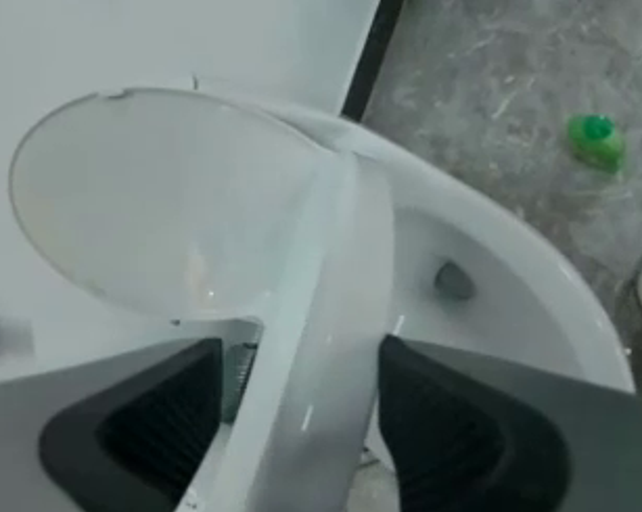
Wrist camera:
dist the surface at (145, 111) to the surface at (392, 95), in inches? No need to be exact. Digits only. 30
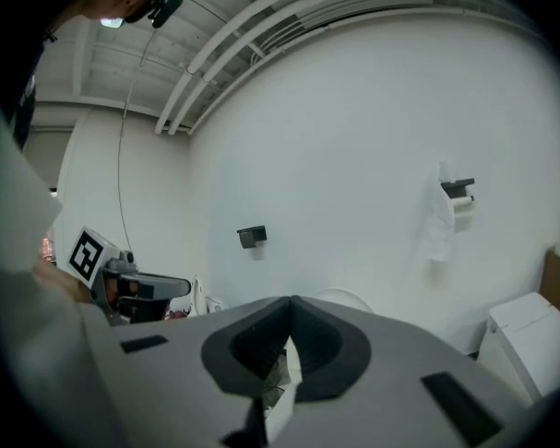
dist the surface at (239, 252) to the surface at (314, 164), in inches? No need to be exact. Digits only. 34
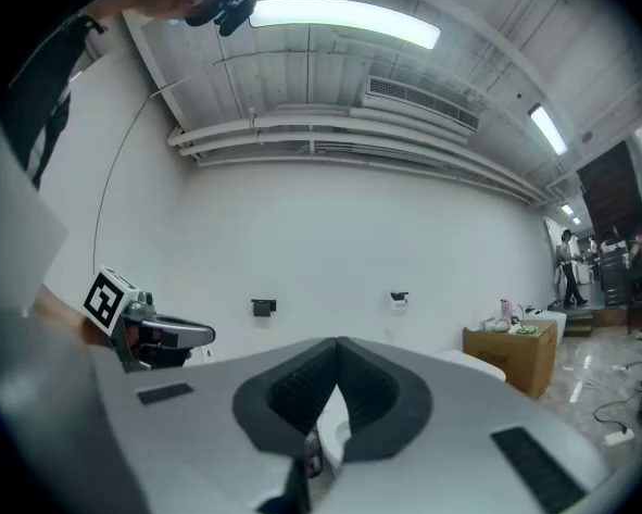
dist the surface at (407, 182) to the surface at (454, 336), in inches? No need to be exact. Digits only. 74
